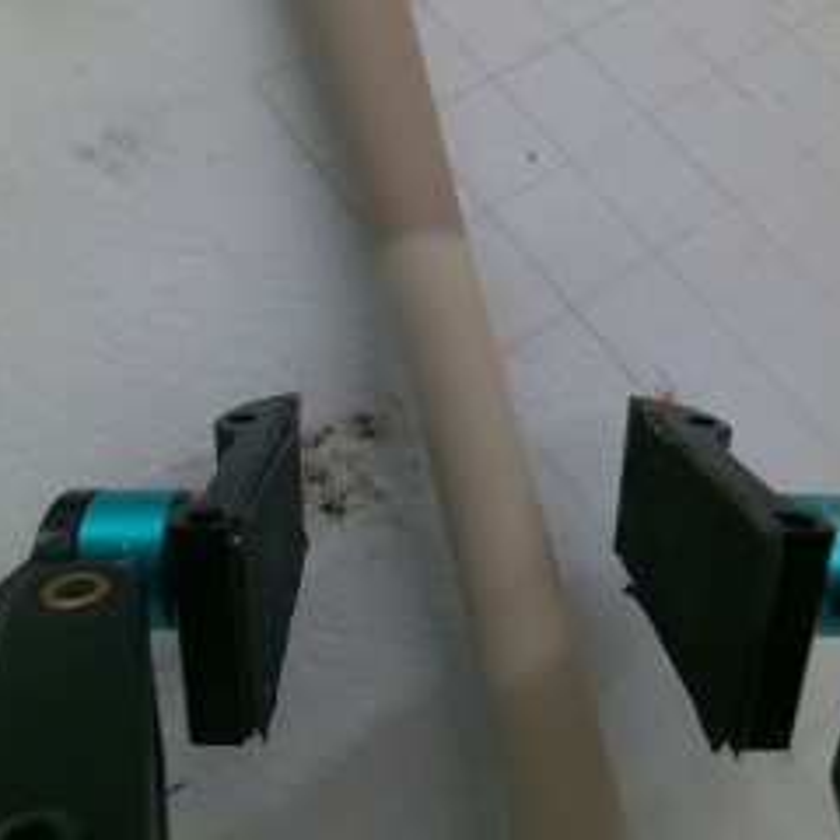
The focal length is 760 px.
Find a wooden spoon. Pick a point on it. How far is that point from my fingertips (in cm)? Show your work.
Where the fingertips would meet: at (453, 470), depth ≈ 11.4 cm
Wooden spoon: at (470, 421), depth ≈ 11.4 cm
Ahead = object depth - fingertip depth = 11.4 - 11.4 = 0.0 cm
Right of the fingertips ≈ 0.3 cm
Down from the fingertips ≈ -0.7 cm
Distance = sqrt(ahead^2 + right^2 + down^2) = sqrt(0.0^2 + 0.3^2 + (-0.7)^2) = 0.8 cm
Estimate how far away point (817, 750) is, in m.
0.107
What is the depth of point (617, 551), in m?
0.113
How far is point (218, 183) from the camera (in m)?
0.136
